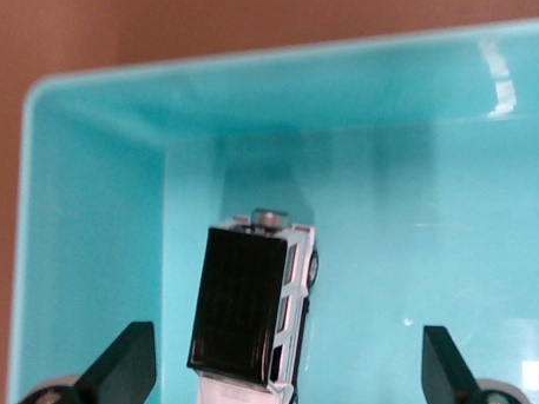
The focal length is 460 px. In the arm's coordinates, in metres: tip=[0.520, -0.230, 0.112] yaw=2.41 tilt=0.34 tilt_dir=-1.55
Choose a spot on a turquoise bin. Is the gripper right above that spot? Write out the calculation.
Turquoise bin: pixel (493, 178)
Where the gripper would land: (343, 294)
Offset right in the image ≈ 0.085 m
Offset up in the image ≈ 0.063 m
Image right, in the arm's axes = (cos(yaw), sin(yaw)) = (cos(2.41), sin(2.41)) = (-0.744, 0.668)
Image up, in the arm's axes = (-sin(yaw), cos(yaw)) = (-0.668, -0.744)
Move = offset right · image right + offset up · image up = 0.085 · (-0.744, 0.668) + 0.063 · (-0.668, -0.744) = (-0.105, 0.010) m
Target = tip + move = (0.520, -0.230) + (-0.105, 0.010) = (0.415, -0.220) m
Length of the move = √((-0.105)² + 0.010²) = 0.105 m
Lined up (within 0.02 m)? 0.105 ≥ 0.02, so no
